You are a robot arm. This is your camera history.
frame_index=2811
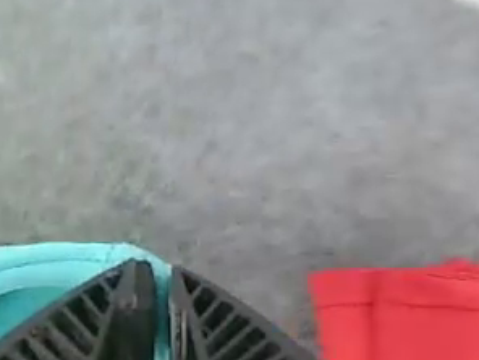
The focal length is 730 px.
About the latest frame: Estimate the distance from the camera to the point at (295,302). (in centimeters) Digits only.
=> 38
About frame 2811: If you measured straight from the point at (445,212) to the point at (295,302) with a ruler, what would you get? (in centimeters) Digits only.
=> 11
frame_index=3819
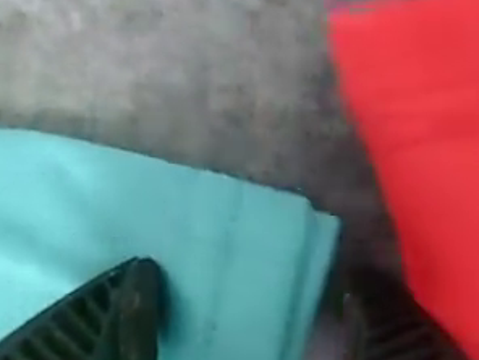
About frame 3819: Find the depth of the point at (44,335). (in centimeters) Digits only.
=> 10
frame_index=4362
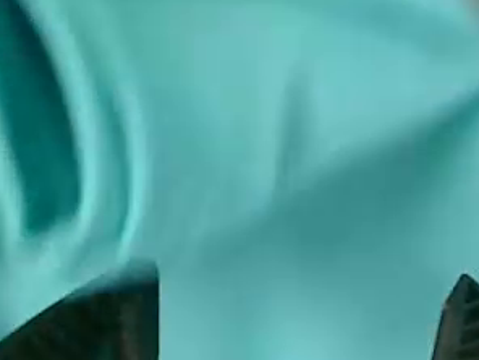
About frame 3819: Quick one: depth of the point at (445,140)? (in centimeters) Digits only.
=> 10
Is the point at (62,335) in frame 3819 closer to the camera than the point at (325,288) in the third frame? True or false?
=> True
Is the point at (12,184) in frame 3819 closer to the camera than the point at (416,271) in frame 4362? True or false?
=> True
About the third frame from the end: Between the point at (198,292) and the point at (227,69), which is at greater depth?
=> point at (227,69)
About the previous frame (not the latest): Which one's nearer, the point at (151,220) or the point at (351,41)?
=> point at (351,41)
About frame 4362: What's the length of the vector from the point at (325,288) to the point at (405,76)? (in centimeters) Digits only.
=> 5
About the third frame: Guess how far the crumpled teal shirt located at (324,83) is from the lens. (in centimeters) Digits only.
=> 13
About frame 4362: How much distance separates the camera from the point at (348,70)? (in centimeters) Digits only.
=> 13
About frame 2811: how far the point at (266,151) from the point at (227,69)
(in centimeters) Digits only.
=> 5
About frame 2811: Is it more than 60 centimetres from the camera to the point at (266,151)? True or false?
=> False
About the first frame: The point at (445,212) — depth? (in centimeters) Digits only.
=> 42
